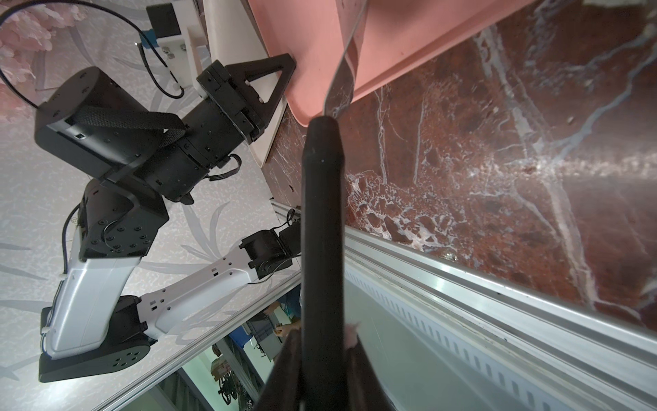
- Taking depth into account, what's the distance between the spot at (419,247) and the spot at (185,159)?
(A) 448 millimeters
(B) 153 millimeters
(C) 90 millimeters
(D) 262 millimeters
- (D)
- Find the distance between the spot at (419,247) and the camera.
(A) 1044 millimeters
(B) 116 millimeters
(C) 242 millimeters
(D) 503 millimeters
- (C)
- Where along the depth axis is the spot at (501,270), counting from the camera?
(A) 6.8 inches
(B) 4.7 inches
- (A)
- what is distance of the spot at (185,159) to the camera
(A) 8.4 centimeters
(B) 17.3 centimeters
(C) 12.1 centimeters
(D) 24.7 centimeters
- (D)
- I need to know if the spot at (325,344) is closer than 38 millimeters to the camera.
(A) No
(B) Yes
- (A)
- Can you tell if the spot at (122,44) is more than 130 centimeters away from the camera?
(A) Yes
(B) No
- (B)
